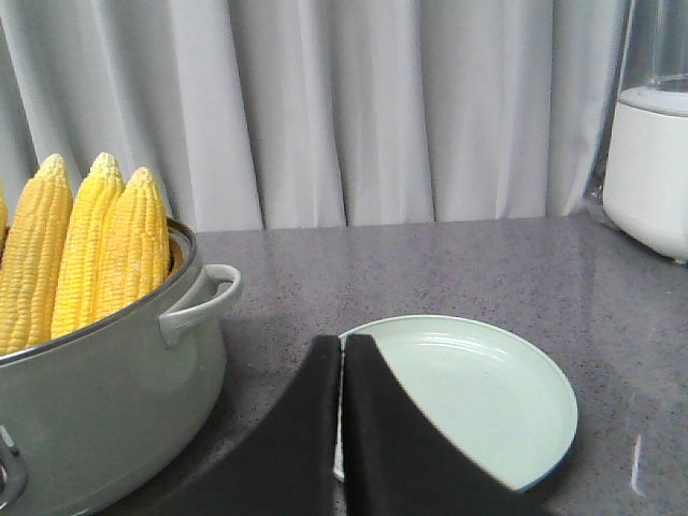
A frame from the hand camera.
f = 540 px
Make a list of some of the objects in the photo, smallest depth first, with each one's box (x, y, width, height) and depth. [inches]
1. gray metal pot: [0, 221, 241, 295]; 11.8 in
2. yellow corn cob: [95, 168, 75, 151]; 14.9 in
3. yellow corn cob: [51, 153, 74, 186]; 15.4 in
4. light green plate: [340, 315, 237, 176]; 15.7 in
5. yellow corn cob: [0, 155, 73, 200]; 16.2 in
6. white kitchen appliance: [603, 0, 85, 263]; 23.0 in
7. gray curtain: [0, 0, 625, 231]; 28.7 in

